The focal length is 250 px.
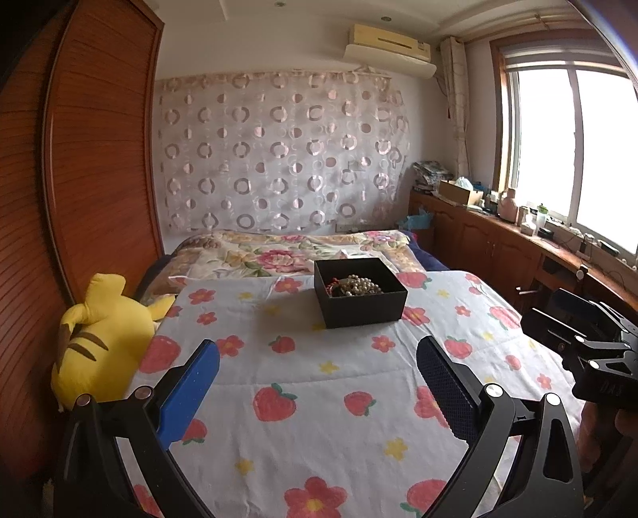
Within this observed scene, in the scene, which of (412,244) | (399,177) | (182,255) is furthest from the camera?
(399,177)

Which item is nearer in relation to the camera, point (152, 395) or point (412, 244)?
point (152, 395)

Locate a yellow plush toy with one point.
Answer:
(99, 342)

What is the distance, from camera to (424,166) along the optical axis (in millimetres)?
2051

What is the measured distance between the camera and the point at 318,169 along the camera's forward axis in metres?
2.025

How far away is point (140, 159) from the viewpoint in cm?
87.5

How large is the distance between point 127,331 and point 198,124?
74.90 inches

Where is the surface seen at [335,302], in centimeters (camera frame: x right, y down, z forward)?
(2.4, 4.5, 34.4)

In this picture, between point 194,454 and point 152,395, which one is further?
point 194,454

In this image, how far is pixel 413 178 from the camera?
219.0 cm

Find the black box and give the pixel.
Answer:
(361, 293)

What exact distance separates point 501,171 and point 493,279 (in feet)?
3.175

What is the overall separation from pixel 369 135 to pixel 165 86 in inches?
76.49

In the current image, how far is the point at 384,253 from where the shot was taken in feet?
4.345

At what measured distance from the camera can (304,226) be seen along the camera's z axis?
2.238 m

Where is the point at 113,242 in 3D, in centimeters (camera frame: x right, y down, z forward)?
(-81.9, -11.2, 72.0)

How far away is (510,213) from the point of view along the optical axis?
4.345ft

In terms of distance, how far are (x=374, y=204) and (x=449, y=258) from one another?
2.869 ft

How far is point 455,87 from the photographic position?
149.5 cm
